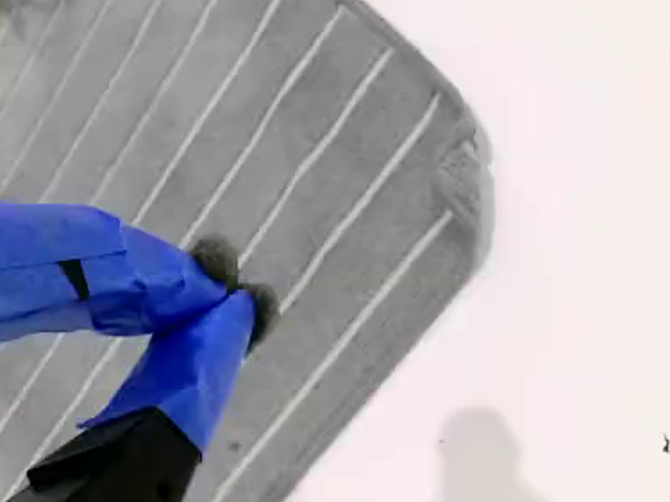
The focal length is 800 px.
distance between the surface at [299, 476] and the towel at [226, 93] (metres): 0.136
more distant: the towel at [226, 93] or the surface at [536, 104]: towel at [226, 93]
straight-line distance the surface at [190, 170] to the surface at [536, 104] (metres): 0.130
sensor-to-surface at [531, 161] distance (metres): 0.232
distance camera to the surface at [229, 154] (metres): 0.288
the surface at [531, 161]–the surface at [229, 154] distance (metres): 0.110
